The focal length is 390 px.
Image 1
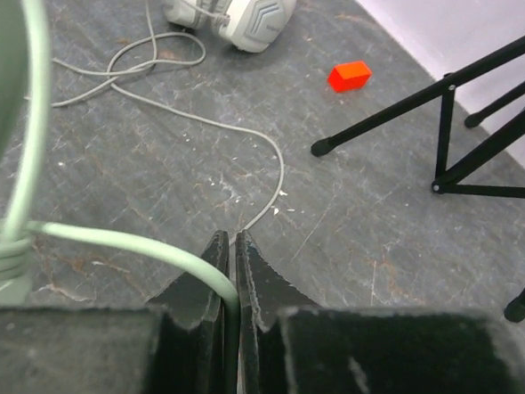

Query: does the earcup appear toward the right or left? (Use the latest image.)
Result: left
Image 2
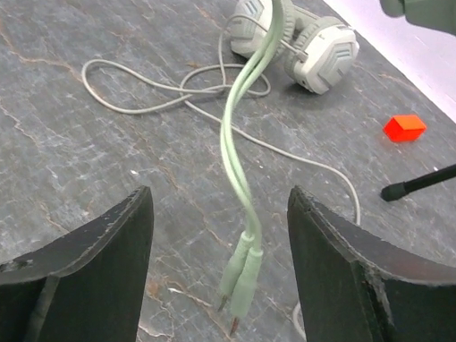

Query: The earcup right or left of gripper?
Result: right
